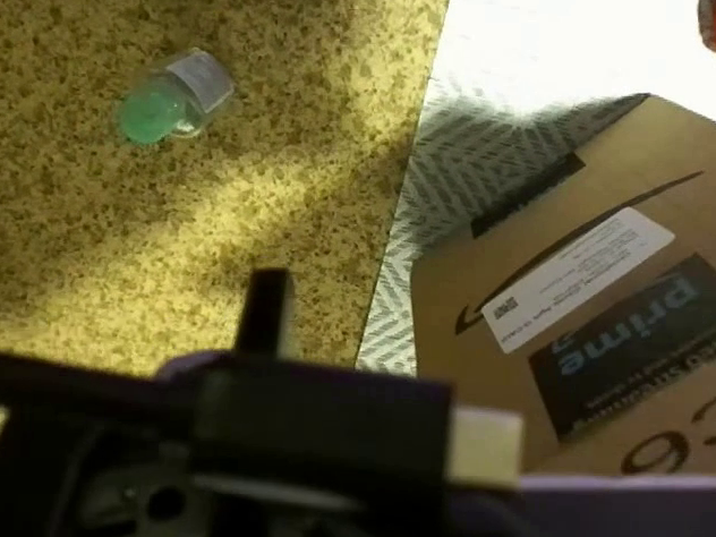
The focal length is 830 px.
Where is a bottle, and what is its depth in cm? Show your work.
Position in the image: (173, 101)
Edge pixels: (147, 75), (202, 129)
Apparent size = sqrt((202 - 147)^2 + (129 - 75)^2) = 77 px
Physical size: about 3.6 cm
Distance from the camera = focal length * physical size / apparent size = 830 * 3.6 / 77 = 38.8 cm
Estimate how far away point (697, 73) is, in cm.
45.0
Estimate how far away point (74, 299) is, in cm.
51.3
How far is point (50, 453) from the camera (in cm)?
10.0
